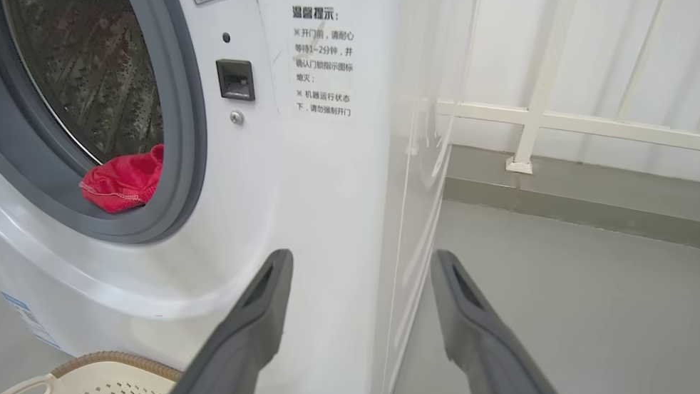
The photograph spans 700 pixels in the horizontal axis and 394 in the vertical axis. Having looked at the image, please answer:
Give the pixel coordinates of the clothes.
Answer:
[127, 181]

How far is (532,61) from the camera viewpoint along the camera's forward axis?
1.041 metres

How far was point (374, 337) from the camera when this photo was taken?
251 mm

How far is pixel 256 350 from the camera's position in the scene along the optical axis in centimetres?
7.5

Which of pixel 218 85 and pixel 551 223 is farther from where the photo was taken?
pixel 551 223

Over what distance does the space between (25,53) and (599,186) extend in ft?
4.072

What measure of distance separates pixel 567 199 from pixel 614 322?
1.241 ft

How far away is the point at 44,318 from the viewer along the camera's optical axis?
1.601 feet

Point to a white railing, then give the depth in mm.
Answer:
(606,124), 956 mm

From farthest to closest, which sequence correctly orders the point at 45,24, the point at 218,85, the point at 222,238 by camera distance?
the point at 45,24 > the point at 222,238 > the point at 218,85

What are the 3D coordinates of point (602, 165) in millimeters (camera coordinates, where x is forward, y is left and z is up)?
(1114, -808, 102)

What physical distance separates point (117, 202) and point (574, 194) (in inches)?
41.10

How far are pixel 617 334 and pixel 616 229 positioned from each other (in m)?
0.397

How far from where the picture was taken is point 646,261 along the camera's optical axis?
0.818m

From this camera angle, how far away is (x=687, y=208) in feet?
2.936

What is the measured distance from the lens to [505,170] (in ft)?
3.488

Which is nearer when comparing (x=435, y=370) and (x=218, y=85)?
(x=218, y=85)

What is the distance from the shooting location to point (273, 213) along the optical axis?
23.2 cm

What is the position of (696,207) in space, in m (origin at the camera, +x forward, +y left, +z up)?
(0.901, -0.928, -0.025)
